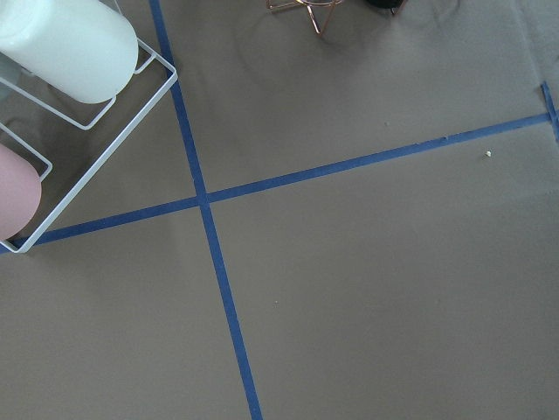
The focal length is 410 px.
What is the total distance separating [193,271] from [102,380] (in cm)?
12.8

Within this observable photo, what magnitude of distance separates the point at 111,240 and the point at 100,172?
67mm

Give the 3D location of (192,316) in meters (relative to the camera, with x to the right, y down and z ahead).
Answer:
(-0.084, 0.100, 0.393)

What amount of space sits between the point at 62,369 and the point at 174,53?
12.80 inches

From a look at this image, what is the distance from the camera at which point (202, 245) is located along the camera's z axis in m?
0.401

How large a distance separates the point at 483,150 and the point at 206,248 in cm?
31.6

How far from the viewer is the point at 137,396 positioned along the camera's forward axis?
1.243ft

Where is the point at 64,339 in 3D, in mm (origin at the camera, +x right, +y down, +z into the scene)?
(-201, 118, 377)

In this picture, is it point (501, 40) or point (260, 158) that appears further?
point (501, 40)

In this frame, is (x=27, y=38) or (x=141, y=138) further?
(x=141, y=138)

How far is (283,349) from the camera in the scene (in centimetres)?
39.9

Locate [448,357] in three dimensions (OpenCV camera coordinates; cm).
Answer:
(17.3, 14.8, 41.5)

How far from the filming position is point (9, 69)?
0.294 m

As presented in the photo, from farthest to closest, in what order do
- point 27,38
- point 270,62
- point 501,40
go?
1. point 501,40
2. point 270,62
3. point 27,38

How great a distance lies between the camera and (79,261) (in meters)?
0.387

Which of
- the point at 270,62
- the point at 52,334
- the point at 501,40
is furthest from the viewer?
the point at 501,40

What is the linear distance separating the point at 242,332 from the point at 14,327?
21.0cm

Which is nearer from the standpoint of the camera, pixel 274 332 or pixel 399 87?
pixel 274 332

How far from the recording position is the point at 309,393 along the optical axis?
0.397 meters

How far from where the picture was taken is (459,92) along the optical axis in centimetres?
45.0

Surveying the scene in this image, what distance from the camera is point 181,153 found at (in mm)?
409

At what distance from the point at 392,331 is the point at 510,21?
0.377 m

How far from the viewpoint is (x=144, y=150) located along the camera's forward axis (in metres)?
0.405
